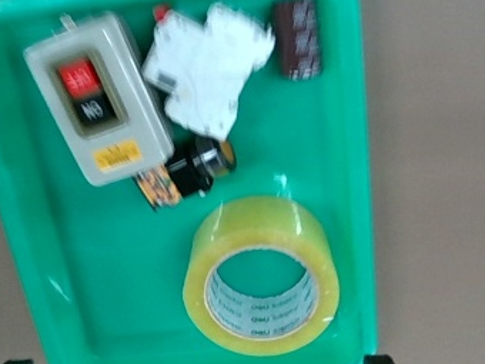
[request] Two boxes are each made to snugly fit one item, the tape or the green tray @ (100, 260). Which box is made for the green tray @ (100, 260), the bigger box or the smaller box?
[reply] the bigger box
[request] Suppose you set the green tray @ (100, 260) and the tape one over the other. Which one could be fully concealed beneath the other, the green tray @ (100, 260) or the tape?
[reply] the tape
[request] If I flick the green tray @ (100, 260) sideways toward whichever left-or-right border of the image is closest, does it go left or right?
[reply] left
